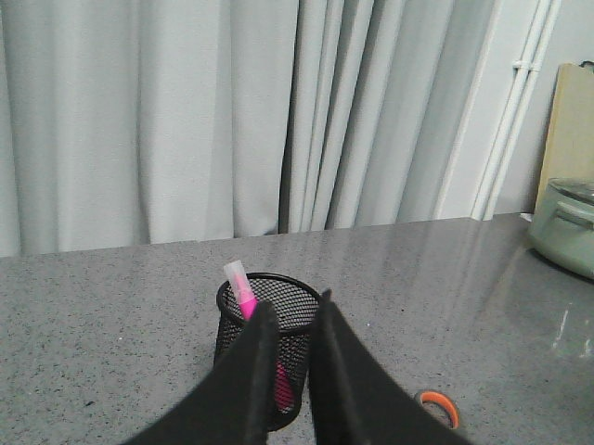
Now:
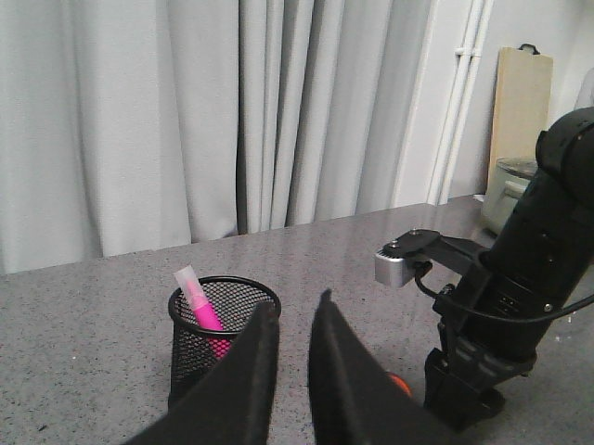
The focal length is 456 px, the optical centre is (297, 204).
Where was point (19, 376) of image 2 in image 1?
[69, 352]
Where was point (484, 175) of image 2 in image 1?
[534, 194]
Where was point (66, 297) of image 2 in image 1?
[115, 279]
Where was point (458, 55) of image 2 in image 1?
[516, 68]
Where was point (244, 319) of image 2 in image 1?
[287, 317]
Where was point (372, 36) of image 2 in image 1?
[429, 44]
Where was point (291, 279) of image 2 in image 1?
[330, 282]
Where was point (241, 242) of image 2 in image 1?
[281, 241]
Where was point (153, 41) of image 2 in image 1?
[215, 39]
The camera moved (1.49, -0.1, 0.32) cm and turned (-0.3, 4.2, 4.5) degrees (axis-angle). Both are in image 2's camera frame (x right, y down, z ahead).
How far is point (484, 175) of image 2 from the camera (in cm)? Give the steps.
Match in image 1: (534, 194)
Lens distortion: small
Corrected for the turn = (534, 194) rotated by (0.3, -4.2, -4.5) degrees = (492, 175)
Shift in x = 492 − 484 = 8 px, too small to triangulate
Depth by eye ≈ 123.0 cm
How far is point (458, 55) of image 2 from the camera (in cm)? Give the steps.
Match in image 1: (516, 68)
Lens distortion: small
Corrected for the turn = (516, 68) rotated by (0.3, -4.2, -4.5) degrees = (466, 55)
Shift in x = 466 − 458 = 8 px, too small to triangulate
Depth by eye ≈ 99.9 cm
